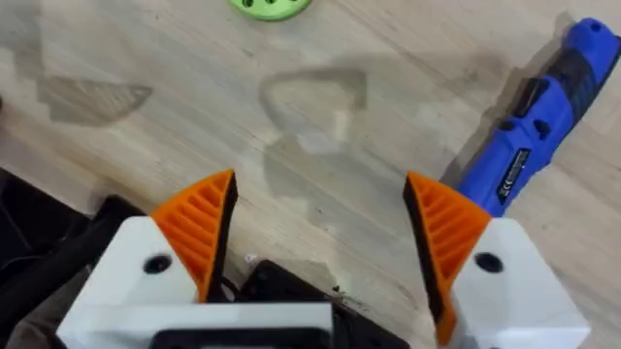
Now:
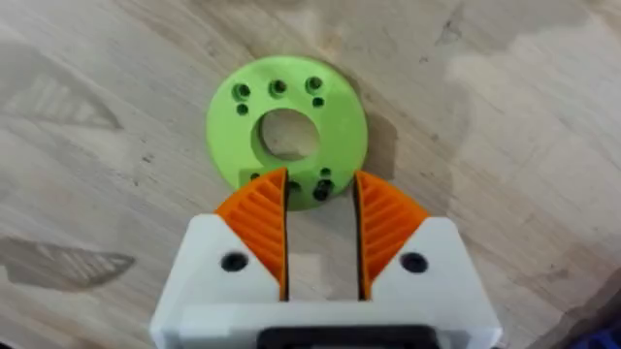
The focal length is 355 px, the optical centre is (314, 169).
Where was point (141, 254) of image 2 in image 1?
[158, 84]
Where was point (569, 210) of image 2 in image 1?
[473, 19]
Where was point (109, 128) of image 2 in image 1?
out of view
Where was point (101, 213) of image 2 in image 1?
[129, 47]
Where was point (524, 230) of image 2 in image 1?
[444, 39]
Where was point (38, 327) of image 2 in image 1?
[68, 166]
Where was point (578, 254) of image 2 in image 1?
[487, 58]
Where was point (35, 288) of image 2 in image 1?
[70, 125]
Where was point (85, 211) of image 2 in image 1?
[117, 46]
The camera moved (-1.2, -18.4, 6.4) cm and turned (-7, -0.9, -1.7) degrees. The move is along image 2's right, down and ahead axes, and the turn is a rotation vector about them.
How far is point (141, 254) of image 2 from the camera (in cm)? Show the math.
In image 1: (158, 84)
Lens distortion: small
Without the rotation = (158, 84) rotated by (7, 0.9, 1.7) degrees = (162, 33)
Shift in y = 33 - 254 = -221 px
Pixels from centre = 33 - 169 = -136 px
Depth = (focal length · move down - pixels from centre · move ahead) / shift = (355 · (-18.4) - (-136) · 6.4) / (-221) = (-6532 - (-870.4)) / (-221) = -5661.6 / (-221) = 25.6 cm
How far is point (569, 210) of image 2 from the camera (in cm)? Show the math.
In image 1: (473, 19)
Lens distortion: small
Without the rotation = (473, 19) rotated by (7, 0.9, 1.7) degrees = (495, -31)
Shift in y = -31 - 210 = -241 px
Pixels from centre = -31 - 169 = -200 px
Depth = (focal length · move down - pixels from centre · move ahead) / shift = (355 · (-18.4) - (-200) · 6.4) / (-241) = (-6532 - (-1280)) / (-241) = -5252 / (-241) = 21.8 cm
